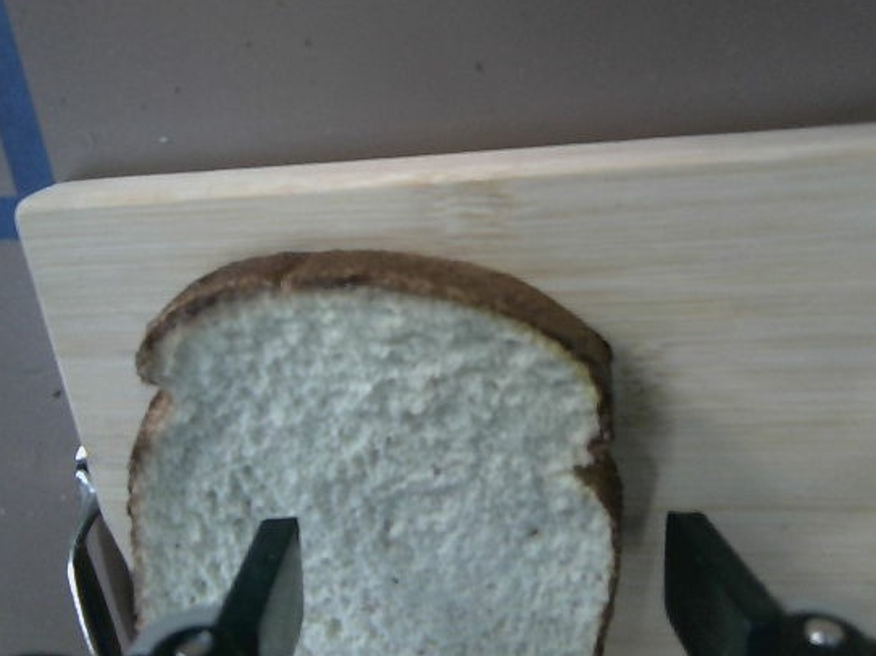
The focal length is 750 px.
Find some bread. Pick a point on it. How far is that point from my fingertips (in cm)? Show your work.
Where the fingertips would meet: pixel (479, 543), depth: about 16.0 cm
Bread: pixel (412, 403), depth: about 13.6 cm
Forward = object depth - fingertip depth = 13.6 - 16.0 = -2.4 cm
Right of the fingertips: about -1.4 cm
Down from the fingertips: about -3.4 cm
Total distance = sqrt(forward^2 + right^2 + down^2) = sqrt((-2.4)^2 + (-1.4)^2 + (-3.4)^2) = 4.4 cm
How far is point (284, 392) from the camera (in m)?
0.142
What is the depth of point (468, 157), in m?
0.142
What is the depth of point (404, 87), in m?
0.145
